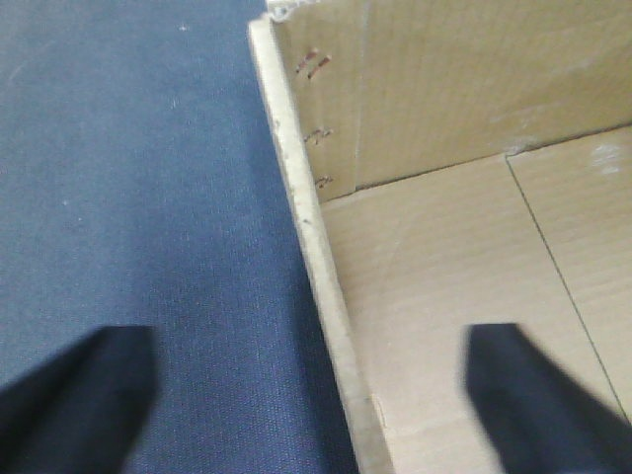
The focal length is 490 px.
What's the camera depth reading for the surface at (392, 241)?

approx. 339 millimeters

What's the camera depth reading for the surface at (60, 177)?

approx. 401 millimeters

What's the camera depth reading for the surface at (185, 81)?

approx. 430 millimeters

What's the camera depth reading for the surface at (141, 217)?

approx. 380 millimeters

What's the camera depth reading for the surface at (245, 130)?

approx. 404 millimeters

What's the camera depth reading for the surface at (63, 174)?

approx. 402 millimeters

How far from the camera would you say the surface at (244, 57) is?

approx. 434 millimeters

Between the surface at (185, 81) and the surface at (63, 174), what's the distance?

approx. 128 millimeters

